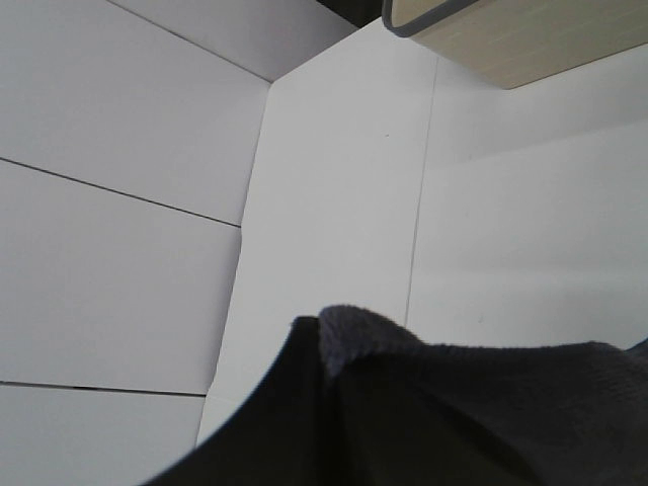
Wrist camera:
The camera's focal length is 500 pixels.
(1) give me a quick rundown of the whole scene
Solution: Mostly plain white and light grey panels with thin seams between them, seen at a tilt. A tan box-like object with a dark grey edge is cut off at the top right. A dark, blurry shape with a greyish rounded edge fills the bottom.
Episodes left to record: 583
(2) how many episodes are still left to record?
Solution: There are 583 episodes left to record.
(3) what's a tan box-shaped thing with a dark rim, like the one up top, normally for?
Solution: Probably holding or storing things.
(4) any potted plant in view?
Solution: No, no plant visible.
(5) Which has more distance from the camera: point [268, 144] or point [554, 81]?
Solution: point [268, 144]
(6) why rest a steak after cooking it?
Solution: So it keeps more of its juices.
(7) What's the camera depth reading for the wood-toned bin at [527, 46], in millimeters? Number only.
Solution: 585
